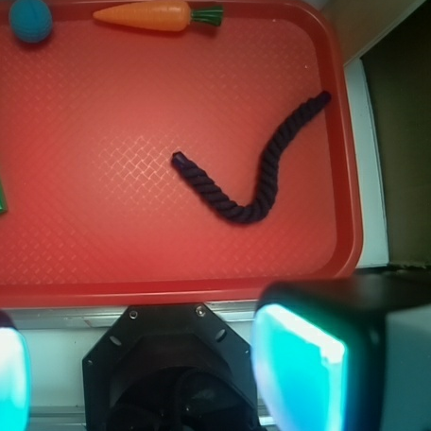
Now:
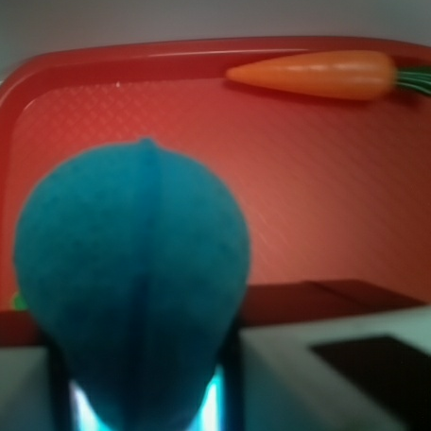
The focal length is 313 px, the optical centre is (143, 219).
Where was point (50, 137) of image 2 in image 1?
out of view
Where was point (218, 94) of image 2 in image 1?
[90, 30]
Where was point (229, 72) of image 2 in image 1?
[94, 14]
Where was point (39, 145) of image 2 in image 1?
out of view
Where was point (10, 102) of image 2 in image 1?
out of view
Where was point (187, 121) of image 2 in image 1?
[70, 46]
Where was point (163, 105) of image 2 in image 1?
[55, 36]
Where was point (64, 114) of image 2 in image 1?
out of view
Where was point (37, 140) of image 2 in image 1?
out of view
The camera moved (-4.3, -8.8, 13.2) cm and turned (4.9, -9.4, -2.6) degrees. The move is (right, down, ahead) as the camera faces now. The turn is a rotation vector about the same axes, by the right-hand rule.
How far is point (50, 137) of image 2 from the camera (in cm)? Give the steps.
Same point in image 1: out of view, so can't triangulate
Depth by eye ≈ 21.7 cm
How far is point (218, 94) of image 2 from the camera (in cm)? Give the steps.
Same point in image 1: (90, 30)
Lens distortion: too large to triangulate
Depth by eye ≈ 20.5 cm
